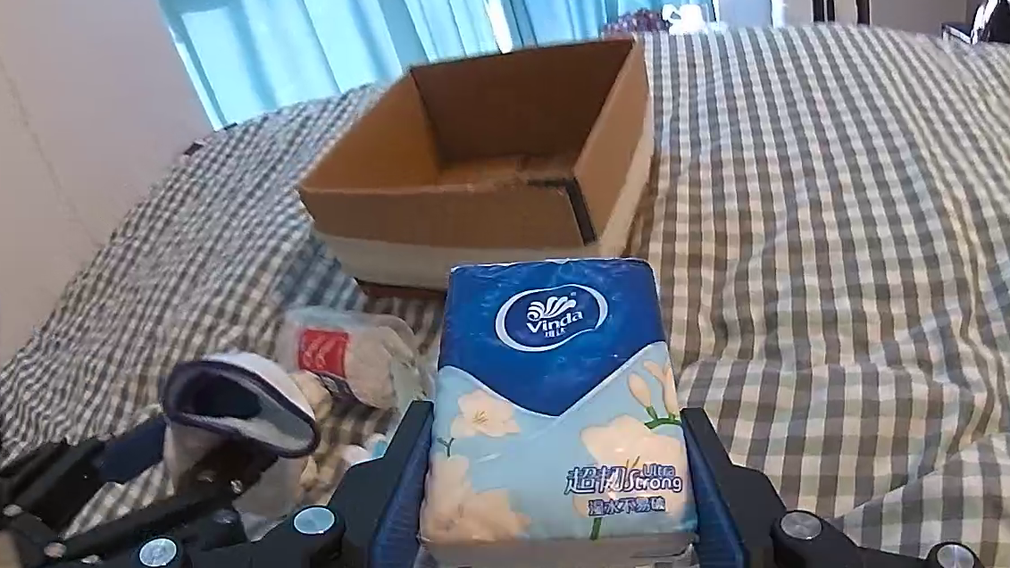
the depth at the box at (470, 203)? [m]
Roughly 0.311 metres from the viewpoint.
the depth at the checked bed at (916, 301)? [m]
Roughly 0.282 metres from the viewpoint.
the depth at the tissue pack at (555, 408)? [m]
Roughly 0.104 metres from the viewpoint.
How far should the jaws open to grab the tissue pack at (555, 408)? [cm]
Probably around 4.8 centimetres.
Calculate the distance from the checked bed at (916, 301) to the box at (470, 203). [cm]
That's roughly 27.4 centimetres.
